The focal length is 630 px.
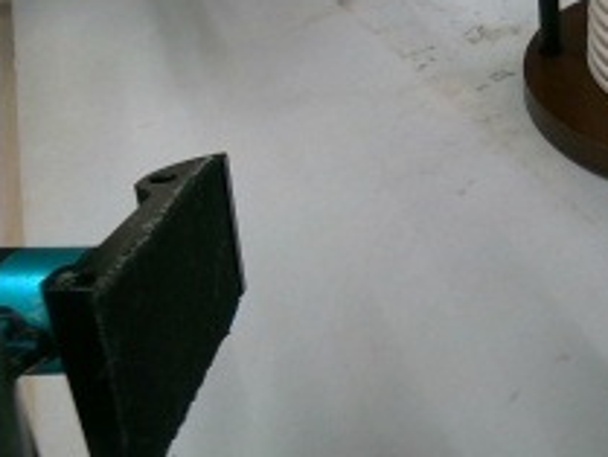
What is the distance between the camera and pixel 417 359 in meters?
0.142

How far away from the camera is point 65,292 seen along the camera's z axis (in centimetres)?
7.2

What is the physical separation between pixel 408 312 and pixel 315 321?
0.023 meters

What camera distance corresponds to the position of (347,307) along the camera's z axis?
159 millimetres

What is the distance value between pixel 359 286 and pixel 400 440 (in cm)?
4.4

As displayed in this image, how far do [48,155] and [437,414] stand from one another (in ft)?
0.591

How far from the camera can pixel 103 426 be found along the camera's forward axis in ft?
0.253

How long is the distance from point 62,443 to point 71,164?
0.115 metres

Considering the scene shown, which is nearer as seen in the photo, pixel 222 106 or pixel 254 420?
pixel 254 420

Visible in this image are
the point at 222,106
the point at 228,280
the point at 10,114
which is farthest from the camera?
the point at 10,114

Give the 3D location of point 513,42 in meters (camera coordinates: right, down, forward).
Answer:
(0.077, -0.069, 0.224)

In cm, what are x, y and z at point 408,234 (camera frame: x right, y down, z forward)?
(2.9, 0.2, 17.0)

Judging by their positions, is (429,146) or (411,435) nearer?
(411,435)

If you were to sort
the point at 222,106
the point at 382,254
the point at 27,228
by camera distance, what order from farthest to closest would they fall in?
1. the point at 222,106
2. the point at 27,228
3. the point at 382,254

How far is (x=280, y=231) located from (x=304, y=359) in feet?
0.151

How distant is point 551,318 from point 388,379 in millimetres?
40

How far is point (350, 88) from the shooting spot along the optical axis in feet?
0.754

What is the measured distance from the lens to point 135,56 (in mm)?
293

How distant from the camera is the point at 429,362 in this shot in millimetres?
140

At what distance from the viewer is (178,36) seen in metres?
0.297

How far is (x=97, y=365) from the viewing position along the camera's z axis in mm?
74

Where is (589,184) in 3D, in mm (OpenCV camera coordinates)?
(78, -12, 164)
